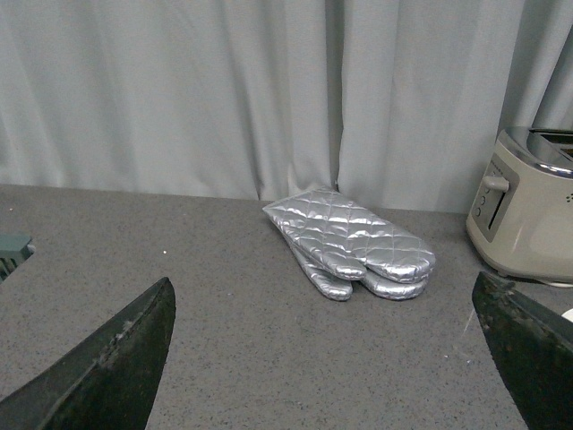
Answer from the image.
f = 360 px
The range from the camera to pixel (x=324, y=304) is 48.4 centimetres.
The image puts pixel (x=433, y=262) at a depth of 49.0 centimetres.
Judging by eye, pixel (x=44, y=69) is 60.1 centimetres from the camera.
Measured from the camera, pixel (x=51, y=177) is 72.4 centimetres away.
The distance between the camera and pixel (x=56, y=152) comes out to 68.9 centimetres.
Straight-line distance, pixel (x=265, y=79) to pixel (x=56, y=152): 43.4 centimetres.
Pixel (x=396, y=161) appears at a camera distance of 64.7 centimetres.
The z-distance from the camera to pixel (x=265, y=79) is 59.8 centimetres.
